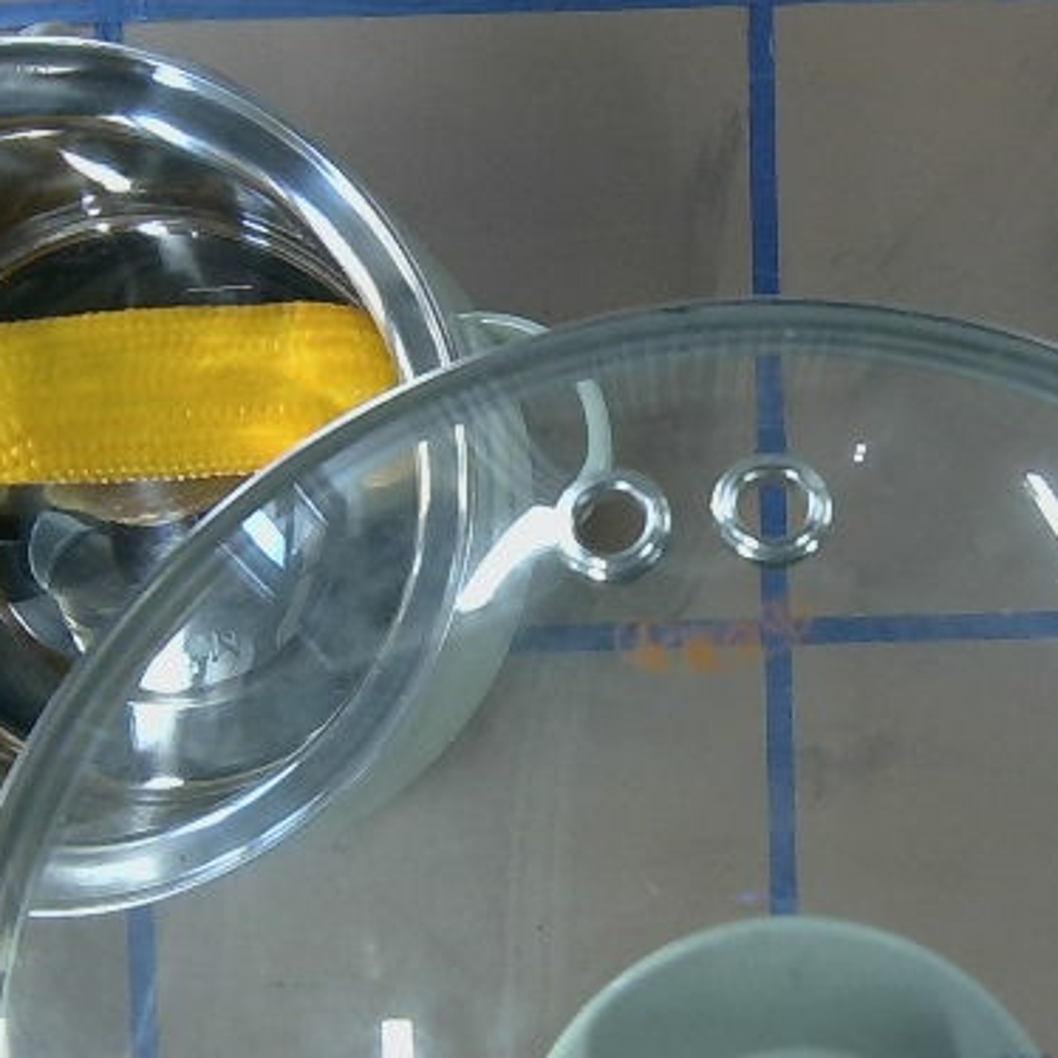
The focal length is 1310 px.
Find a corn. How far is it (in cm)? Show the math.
Location: (171, 394)
Edge pixels: (121, 313), (128, 479)
Size in the image = sqrt((128 - 121)^2 + (479 - 313)^2) = 166 px
Real size: about 5.0 cm
Depth = focal length * real size / size in the image = 1310 * 5.0 / 166 = 39.5 cm
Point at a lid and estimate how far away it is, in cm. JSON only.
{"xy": [694, 728], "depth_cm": 39.8}
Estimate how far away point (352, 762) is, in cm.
28.8
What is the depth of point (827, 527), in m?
0.233
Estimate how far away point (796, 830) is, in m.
0.473
